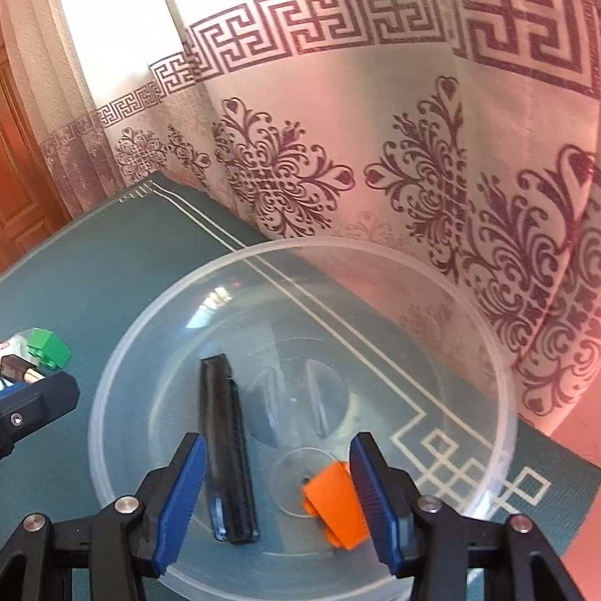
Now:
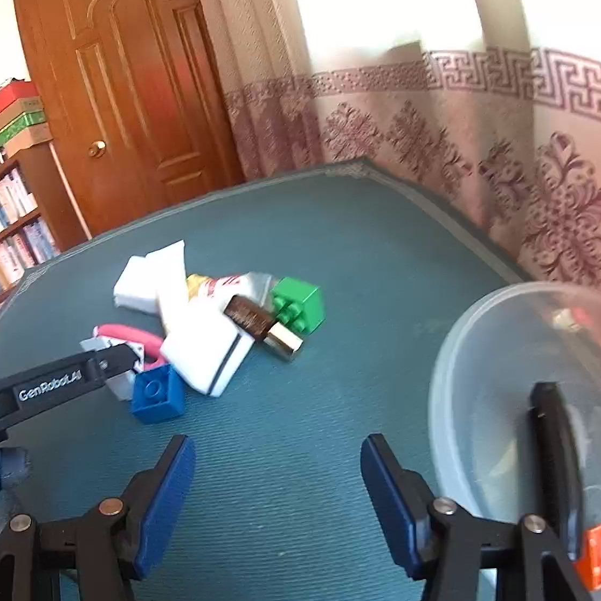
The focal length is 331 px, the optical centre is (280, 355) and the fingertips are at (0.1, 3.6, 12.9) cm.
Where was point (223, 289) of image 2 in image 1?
[0, 353]
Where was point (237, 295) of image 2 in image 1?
[5, 356]
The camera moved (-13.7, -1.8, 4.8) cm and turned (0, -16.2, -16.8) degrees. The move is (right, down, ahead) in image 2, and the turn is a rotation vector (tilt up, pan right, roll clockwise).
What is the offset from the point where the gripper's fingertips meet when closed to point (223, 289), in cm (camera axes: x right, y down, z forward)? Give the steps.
Same point in image 1: (0, 353)
Lens distortion: too large to triangulate
Estimated depth: about 24.7 cm
Right of the camera: about -4.3 cm
Down from the camera: about -5.1 cm
Offset = (right, down, depth) - fingertips = (-4.3, -5.1, 24.7) - (0.1, 3.6, 12.9) = (-4.4, -8.7, 11.8) cm
Between the fingers? no
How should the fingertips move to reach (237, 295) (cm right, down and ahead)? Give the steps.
Same point in image 1: (5, 356)
Lens distortion: too large to triangulate
Estimated depth: about 22.9 cm
Right of the camera = (x - centre x) * depth / focal length = (237 - 280) * 22.9 / 331 = -3.0 cm
Down from the camera = (y - centre y) * depth / focal length = (295 - 355) * 22.9 / 331 = -4.2 cm
Offset = (right, down, depth) - fingertips = (-3.0, -4.2, 22.9) - (0.1, 3.6, 12.9) = (-3.1, -7.8, 10.0) cm
Between the fingers? no
